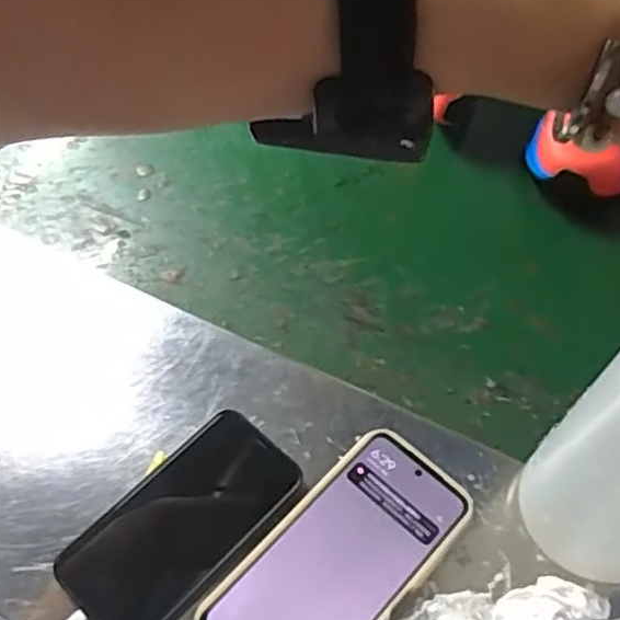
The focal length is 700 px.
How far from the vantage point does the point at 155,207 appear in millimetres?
608

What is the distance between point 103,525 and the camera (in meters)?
0.41

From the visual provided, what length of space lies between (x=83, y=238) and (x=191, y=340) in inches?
6.00

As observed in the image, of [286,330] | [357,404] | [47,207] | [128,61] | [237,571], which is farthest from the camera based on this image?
[47,207]

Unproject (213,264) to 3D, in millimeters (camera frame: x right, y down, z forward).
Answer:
(-80, -37, 574)

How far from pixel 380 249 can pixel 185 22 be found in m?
0.40

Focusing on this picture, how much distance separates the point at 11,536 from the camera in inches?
16.14

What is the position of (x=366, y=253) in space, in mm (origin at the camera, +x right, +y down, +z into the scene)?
(46, -47, 590)

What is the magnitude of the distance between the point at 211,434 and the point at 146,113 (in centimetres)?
26.4

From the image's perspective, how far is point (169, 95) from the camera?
221 millimetres

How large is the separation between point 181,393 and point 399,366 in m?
0.17

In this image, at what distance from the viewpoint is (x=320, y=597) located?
1.288 feet

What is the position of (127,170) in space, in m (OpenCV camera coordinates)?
(-0.164, -0.125, 0.626)

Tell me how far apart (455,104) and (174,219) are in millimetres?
276

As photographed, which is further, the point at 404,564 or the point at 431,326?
the point at 431,326

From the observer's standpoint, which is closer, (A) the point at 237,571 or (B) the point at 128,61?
(B) the point at 128,61

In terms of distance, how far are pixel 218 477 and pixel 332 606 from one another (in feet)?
0.34

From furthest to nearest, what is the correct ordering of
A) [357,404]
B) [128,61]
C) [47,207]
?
[47,207]
[357,404]
[128,61]

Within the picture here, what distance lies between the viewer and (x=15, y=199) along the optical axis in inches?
23.63

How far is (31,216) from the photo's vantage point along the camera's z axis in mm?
588

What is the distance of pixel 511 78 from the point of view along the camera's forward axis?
21.5 centimetres

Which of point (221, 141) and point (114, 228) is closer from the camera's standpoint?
point (114, 228)

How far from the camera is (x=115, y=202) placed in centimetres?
60.6
